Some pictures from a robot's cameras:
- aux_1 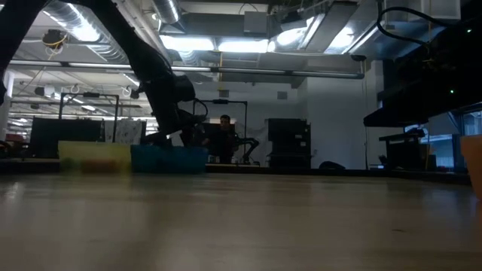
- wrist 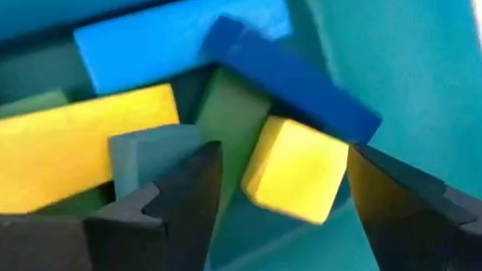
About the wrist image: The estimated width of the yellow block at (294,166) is three centimetres.
